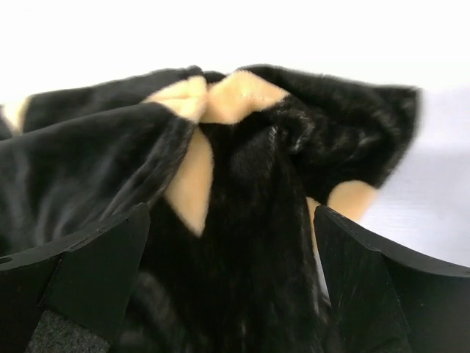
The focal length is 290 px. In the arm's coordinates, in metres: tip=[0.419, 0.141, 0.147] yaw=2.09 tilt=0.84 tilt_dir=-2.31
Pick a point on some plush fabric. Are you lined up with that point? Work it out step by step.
Plush fabric: pixel (232, 157)
Spot straight below the gripper: (278, 184)
Error right in the picture ≈ -0.022 m
Error up in the picture ≈ 0.025 m
Picture right, in the arm's axes = (cos(yaw), sin(yaw)) = (cos(2.09), sin(2.09)) = (-0.496, 0.868)
Picture up, in the arm's axes = (-sin(yaw), cos(yaw)) = (-0.868, -0.496)
Move = error right · picture right + error up · picture up = -0.022 · (-0.496, 0.868) + 0.025 · (-0.868, -0.496) = (-0.011, -0.031) m
Goal = tip + move = (0.419, 0.141) + (-0.011, -0.031) = (0.408, 0.110) m
Distance to move = √((-0.011)² + (-0.031)²) = 0.033 m
Lined up (within 0.02 m)? 0.033 ≥ 0.02, so no
